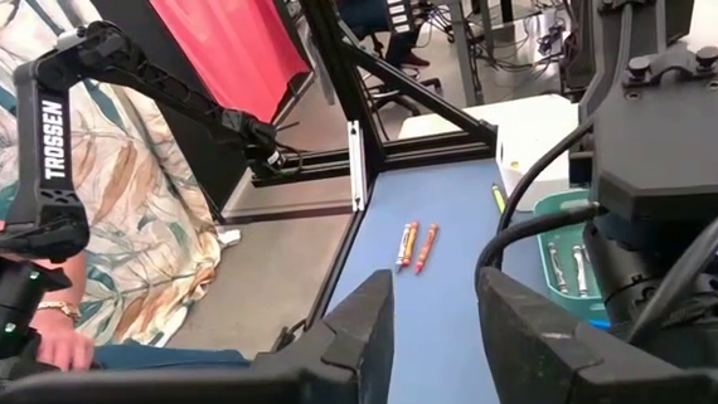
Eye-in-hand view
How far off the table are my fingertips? The drop is 30.6 centimeters.
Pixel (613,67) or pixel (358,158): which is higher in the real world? It's pixel (613,67).
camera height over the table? It's 39.1 centimeters up.
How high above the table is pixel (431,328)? Its height is 0.0 centimeters.
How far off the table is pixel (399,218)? Its height is 0.0 centimeters.
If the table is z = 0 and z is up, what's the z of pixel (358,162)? Its height is 5.5 centimeters.
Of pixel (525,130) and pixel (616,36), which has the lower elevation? Pixel (525,130) is lower.
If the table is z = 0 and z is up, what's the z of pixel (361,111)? It's 11.8 centimeters up.
